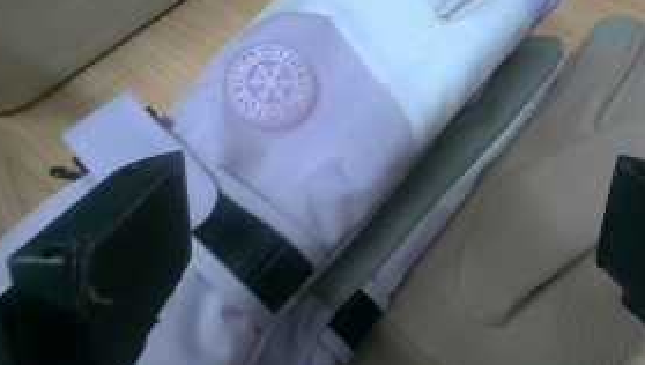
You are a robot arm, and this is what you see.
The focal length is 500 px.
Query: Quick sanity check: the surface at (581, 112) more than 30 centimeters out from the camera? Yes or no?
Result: no
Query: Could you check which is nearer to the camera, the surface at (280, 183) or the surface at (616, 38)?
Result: The surface at (280, 183), I think.
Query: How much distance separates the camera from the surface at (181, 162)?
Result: Its depth is about 8.9 centimeters.
